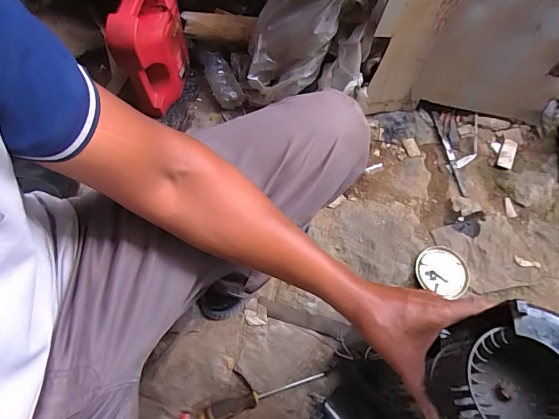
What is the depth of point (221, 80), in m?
1.01
